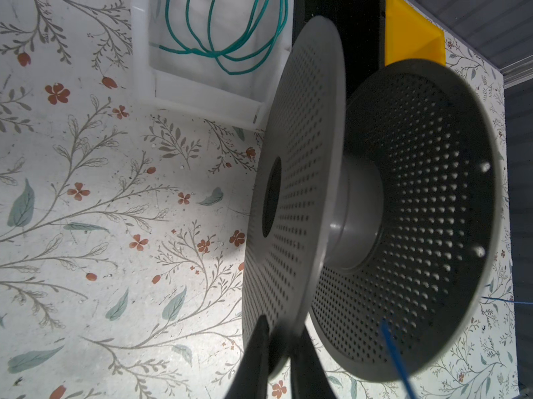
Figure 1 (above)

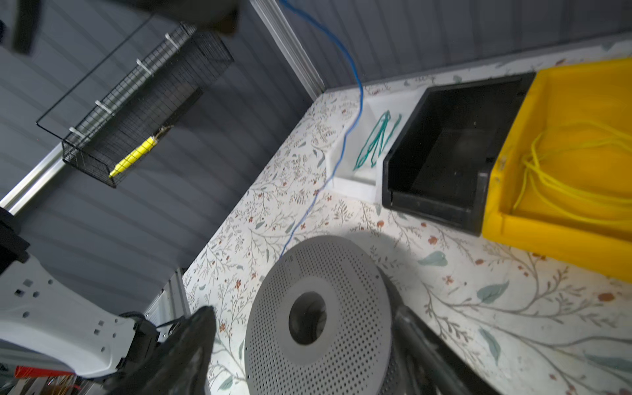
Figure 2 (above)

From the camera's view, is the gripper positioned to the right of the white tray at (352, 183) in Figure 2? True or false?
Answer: False.
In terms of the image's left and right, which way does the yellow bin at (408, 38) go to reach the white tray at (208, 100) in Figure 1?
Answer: Left.
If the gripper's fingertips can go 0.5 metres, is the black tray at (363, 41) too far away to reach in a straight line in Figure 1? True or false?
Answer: False.
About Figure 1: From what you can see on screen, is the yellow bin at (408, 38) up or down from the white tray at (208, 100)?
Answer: Up.
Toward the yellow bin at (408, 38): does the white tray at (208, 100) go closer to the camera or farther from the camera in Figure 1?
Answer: Farther.
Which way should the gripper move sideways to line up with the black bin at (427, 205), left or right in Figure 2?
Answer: Right.
